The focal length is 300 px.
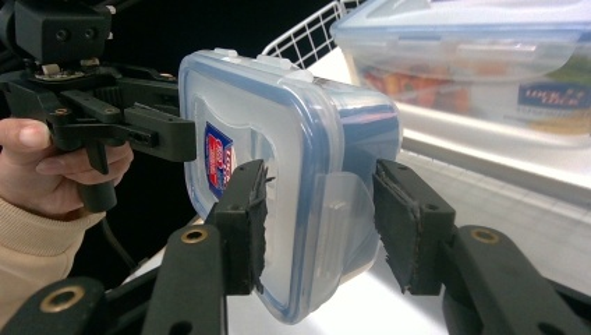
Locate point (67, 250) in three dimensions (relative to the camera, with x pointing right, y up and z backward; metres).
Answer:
(-0.212, -0.078, -0.280)

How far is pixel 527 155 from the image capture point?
169mm

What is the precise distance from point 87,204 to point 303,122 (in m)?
0.22

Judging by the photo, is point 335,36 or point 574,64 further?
point 335,36

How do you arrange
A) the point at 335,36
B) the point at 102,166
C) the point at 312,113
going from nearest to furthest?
the point at 312,113, the point at 102,166, the point at 335,36

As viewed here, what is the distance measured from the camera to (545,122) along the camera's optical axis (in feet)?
0.54

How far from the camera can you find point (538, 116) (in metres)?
0.16

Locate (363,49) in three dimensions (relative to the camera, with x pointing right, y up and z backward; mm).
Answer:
(52, 89, -230)

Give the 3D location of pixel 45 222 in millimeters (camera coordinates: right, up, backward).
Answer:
(-205, -46, -247)

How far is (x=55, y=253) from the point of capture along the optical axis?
0.890 ft

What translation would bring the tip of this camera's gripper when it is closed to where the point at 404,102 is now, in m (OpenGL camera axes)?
(0.078, 0.057, -0.126)

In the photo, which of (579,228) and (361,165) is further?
(579,228)

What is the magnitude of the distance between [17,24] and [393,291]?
1.282 ft

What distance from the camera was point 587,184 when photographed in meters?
0.14

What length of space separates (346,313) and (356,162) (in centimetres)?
30.6

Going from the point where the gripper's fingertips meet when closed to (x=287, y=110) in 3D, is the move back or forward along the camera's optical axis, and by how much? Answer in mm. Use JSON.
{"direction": "back", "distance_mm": 23}

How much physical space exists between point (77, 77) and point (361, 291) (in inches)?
13.45

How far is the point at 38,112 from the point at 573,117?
278 mm

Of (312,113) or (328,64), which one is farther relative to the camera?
(328,64)

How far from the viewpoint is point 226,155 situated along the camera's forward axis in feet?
0.51

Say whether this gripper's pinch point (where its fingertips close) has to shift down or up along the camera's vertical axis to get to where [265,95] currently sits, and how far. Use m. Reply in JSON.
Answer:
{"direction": "up", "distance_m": 0.030}

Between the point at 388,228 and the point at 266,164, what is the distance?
0.146ft

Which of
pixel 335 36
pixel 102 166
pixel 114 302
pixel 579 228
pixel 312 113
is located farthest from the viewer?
pixel 579 228

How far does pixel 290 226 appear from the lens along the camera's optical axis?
93mm

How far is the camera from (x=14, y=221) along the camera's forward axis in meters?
0.24

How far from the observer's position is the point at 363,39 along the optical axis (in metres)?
0.22

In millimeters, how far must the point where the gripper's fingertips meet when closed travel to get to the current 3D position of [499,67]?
127
